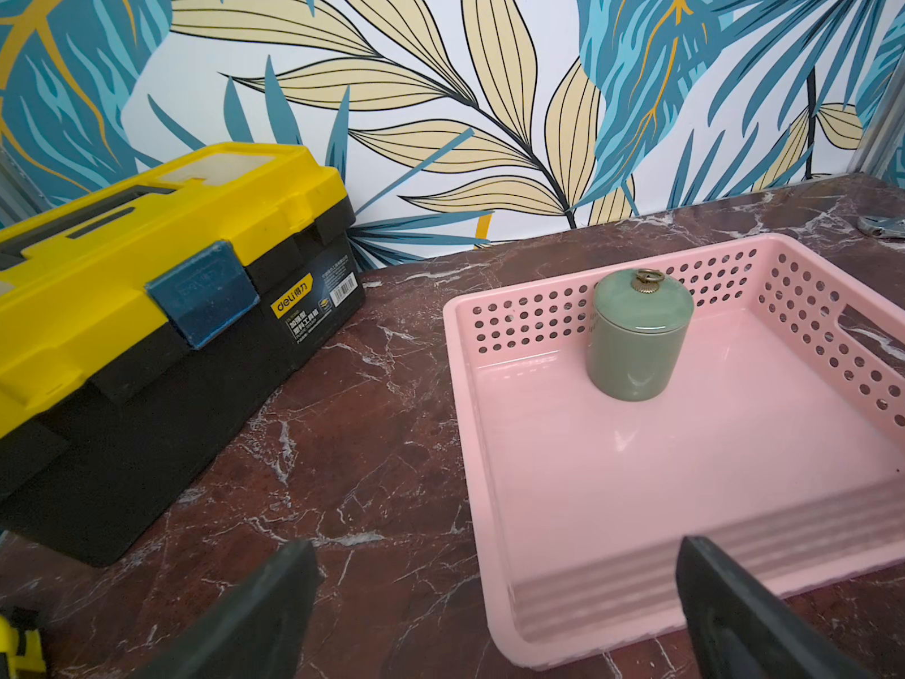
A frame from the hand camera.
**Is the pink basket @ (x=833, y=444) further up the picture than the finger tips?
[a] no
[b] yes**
b

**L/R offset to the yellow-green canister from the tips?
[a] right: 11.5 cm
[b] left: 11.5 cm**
a

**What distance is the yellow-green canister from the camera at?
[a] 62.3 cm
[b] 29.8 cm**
b

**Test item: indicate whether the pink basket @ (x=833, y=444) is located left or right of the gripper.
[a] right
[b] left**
a

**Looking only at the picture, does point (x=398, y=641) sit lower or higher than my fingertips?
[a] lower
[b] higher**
a

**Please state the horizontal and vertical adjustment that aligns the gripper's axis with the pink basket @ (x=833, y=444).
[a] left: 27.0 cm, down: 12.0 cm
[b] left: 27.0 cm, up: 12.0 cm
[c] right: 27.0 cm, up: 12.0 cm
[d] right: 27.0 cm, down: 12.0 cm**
d

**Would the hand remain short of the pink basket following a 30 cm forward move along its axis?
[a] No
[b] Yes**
a

